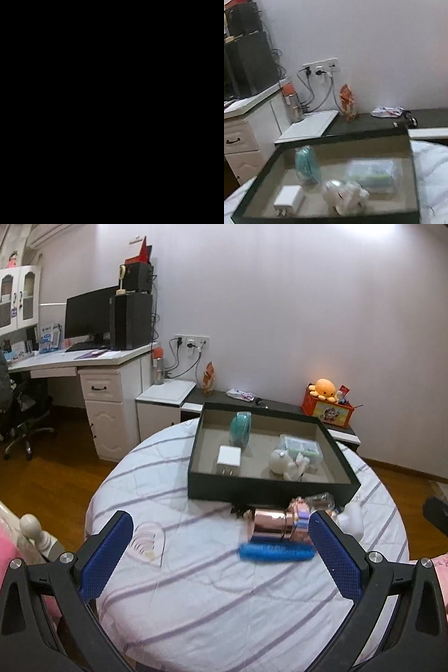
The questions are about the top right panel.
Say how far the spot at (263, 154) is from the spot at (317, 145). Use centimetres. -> The spot at (263, 154) and the spot at (317, 145) are 89.9 cm apart.
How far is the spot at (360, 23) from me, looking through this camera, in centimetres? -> The spot at (360, 23) is at a depth of 139.4 cm.
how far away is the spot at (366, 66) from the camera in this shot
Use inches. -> From the viewpoint of this photo, the spot at (366, 66) is 58.4 in away.
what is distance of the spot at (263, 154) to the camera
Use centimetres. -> The spot at (263, 154) sits 131.0 cm from the camera.
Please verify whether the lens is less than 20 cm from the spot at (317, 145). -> no
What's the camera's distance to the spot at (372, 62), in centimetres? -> The spot at (372, 62) has a depth from the camera of 146.4 cm.
